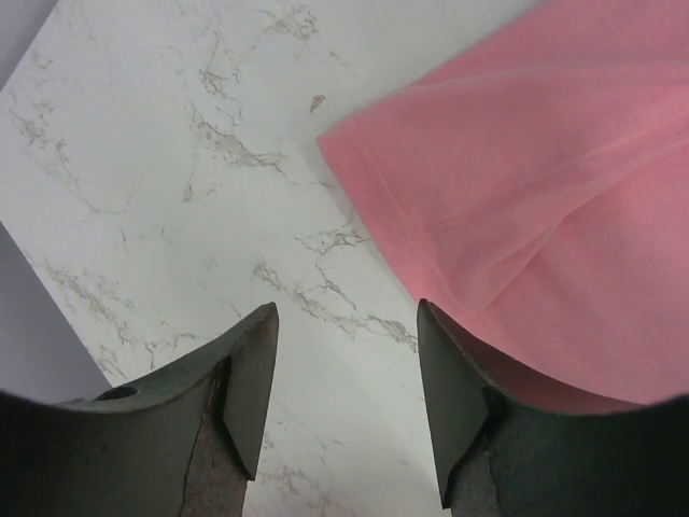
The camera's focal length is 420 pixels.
how far do the fingers have to go forward to get to the pink cloth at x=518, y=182
In cm, please. 8.7
State whether the pink cloth appears left or right of the gripper. right
